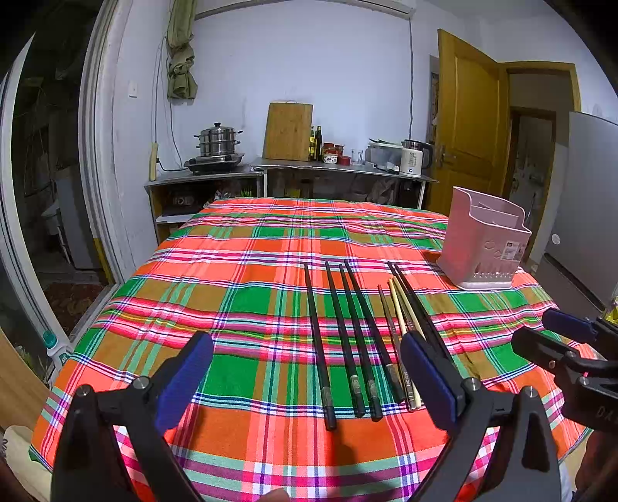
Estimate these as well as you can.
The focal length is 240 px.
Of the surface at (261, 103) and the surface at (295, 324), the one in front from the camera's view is the surface at (295, 324).
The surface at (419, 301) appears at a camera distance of 0.28 m.
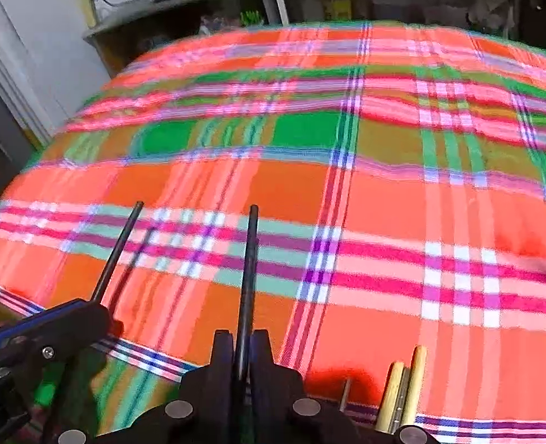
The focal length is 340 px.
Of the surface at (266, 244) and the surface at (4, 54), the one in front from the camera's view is the surface at (266, 244).
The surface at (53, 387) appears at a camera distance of 0.14 m.
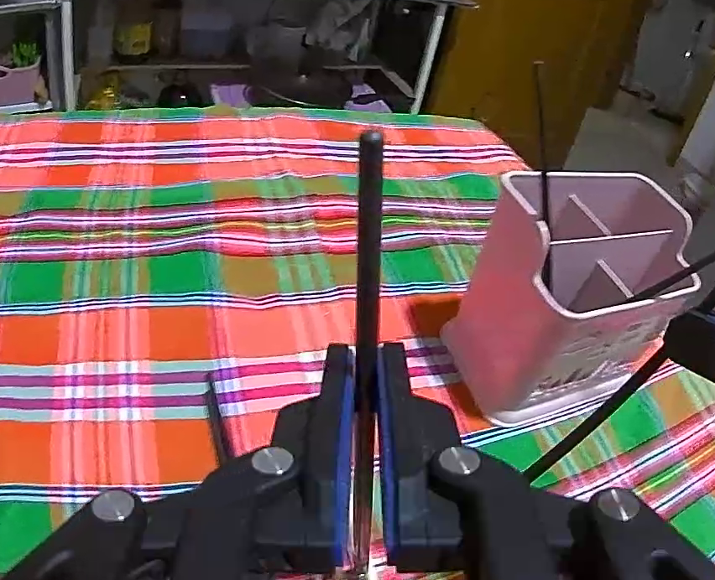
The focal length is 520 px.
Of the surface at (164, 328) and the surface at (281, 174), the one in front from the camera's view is the surface at (164, 328).
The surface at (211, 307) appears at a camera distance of 0.35 m.
